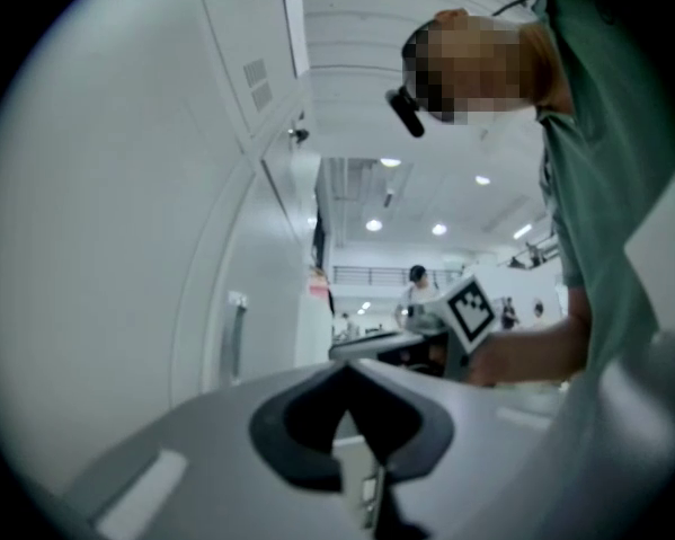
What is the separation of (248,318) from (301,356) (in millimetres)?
216

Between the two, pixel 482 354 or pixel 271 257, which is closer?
pixel 482 354

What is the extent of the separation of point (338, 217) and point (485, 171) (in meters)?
4.842

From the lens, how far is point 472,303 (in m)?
0.145

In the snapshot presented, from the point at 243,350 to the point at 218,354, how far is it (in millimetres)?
43

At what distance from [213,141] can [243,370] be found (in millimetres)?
223

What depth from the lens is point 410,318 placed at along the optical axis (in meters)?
0.207

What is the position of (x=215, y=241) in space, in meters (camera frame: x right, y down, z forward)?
(-0.108, -0.026, 0.133)

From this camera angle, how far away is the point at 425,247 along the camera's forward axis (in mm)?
6936

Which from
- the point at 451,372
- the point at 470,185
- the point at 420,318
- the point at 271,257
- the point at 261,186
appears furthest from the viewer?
the point at 470,185

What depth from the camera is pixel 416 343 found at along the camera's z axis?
0.150 meters

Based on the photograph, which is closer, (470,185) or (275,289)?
(275,289)

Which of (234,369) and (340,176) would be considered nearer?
(234,369)

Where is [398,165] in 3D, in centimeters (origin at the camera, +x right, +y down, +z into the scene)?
(156.7, -277.7, 393.5)

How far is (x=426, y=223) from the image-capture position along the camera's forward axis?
5986mm

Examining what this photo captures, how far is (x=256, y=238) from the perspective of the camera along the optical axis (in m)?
0.204

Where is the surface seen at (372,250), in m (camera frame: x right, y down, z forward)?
(1.445, -0.803, 6.927)

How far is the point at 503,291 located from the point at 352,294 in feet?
18.594

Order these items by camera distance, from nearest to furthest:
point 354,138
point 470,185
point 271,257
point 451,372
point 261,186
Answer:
point 451,372
point 261,186
point 271,257
point 354,138
point 470,185

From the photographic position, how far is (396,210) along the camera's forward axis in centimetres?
551.6

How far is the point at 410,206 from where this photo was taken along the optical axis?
5.290 m

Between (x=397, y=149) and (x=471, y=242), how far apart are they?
760.2cm

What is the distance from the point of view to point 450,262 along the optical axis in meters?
6.639
